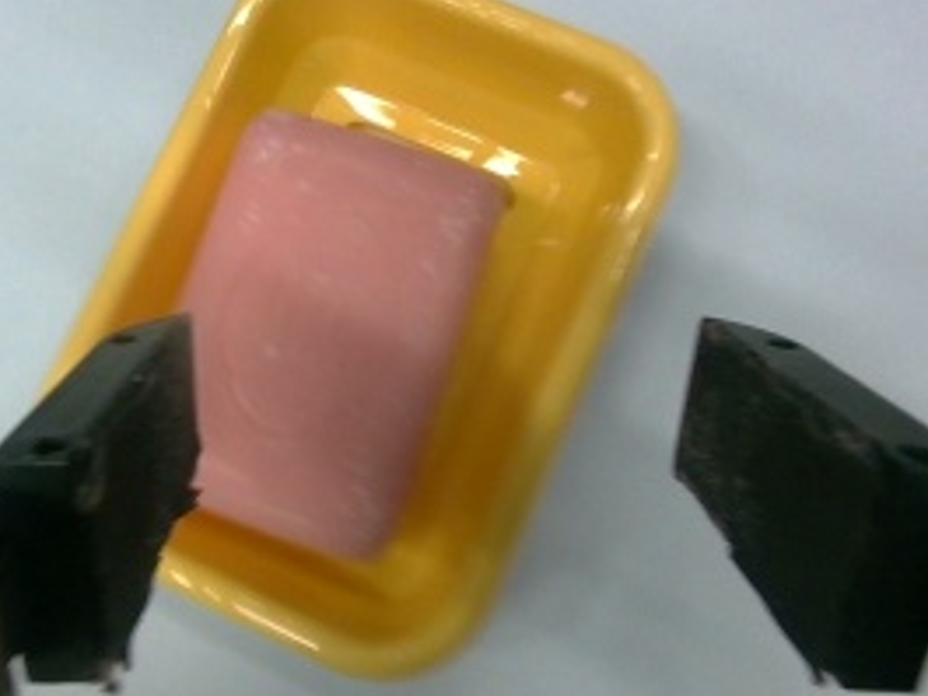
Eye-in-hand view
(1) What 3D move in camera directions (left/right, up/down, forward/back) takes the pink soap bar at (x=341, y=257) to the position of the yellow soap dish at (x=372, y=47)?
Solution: right by 0.2 inches; up by 1.9 inches; forward by 1.1 inches
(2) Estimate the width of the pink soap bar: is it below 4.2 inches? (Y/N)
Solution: Y
